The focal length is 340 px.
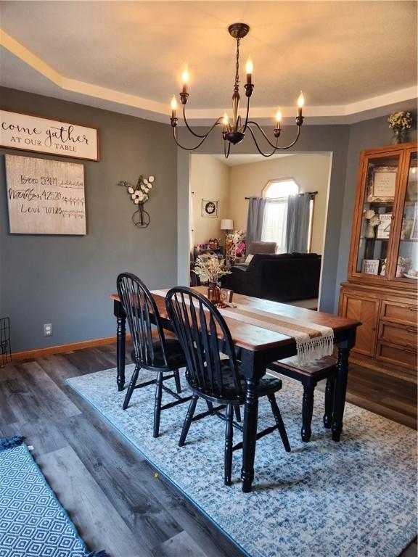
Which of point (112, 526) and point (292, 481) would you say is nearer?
point (112, 526)

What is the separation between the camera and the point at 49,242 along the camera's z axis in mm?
3277

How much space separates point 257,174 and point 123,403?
7.66m

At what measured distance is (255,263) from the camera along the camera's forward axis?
5.86m

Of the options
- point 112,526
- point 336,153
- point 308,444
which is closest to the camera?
point 112,526

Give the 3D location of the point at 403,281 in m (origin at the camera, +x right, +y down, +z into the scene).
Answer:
(1.80, 0.03, 3.10)

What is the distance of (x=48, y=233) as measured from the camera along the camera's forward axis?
10.6 feet

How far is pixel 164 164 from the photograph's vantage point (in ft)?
12.8

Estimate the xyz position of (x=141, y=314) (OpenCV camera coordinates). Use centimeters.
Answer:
(-41, 22, 207)

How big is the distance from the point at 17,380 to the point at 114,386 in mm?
810

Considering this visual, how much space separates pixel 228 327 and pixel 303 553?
1008 millimetres

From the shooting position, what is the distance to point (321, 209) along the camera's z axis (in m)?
7.38

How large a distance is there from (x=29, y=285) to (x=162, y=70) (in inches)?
88.8

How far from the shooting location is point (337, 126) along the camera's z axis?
371 cm

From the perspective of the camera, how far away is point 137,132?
3684 mm

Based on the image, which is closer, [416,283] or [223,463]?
[223,463]

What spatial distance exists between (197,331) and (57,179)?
2404 mm

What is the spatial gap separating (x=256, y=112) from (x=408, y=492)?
11.2 ft

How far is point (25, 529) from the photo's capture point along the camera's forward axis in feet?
4.76

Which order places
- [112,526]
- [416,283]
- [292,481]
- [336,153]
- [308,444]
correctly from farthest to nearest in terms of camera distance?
[336,153], [416,283], [308,444], [292,481], [112,526]

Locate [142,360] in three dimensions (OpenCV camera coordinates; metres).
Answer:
(-0.43, 0.53, 2.19)

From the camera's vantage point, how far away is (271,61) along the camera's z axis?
2521mm
